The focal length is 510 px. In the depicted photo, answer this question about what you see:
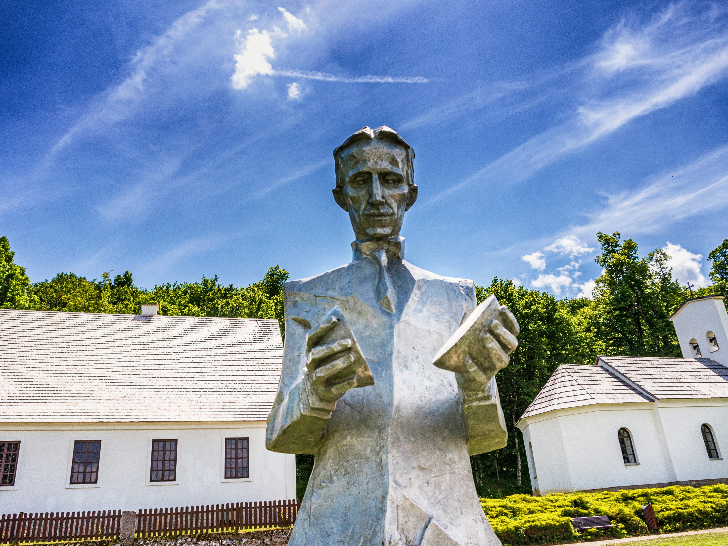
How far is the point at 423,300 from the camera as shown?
2.89 metres

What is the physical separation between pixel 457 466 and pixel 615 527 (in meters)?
16.7

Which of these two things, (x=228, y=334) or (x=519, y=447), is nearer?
(x=228, y=334)

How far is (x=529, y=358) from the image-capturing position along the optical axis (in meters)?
37.0

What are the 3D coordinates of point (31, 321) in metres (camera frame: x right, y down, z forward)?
(-16.07, 2.36, 25.07)

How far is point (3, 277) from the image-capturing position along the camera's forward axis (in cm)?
3623

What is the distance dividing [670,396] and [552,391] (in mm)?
5643

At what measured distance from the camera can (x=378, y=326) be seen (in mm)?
2757

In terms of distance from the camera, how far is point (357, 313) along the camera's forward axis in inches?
112

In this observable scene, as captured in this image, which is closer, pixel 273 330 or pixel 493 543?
pixel 493 543

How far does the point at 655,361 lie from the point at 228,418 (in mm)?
22668

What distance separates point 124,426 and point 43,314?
8.79 meters

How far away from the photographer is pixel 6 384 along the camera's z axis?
21.6m

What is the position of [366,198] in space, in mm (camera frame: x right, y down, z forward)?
(13, -449, 3090)

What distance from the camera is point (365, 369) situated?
2.10 metres

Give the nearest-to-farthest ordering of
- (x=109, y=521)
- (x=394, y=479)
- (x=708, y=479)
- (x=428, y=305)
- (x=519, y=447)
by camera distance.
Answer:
1. (x=394, y=479)
2. (x=428, y=305)
3. (x=109, y=521)
4. (x=708, y=479)
5. (x=519, y=447)

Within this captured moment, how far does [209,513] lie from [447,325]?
18.9 meters

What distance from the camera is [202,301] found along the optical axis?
1959 inches

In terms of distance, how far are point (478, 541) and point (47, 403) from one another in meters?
23.4

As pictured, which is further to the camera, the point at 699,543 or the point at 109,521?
the point at 109,521

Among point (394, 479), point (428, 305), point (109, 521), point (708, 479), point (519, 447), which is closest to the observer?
point (394, 479)

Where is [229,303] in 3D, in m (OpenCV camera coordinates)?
(-12.01, 2.74, 46.22)

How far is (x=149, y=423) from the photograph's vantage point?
2121 centimetres
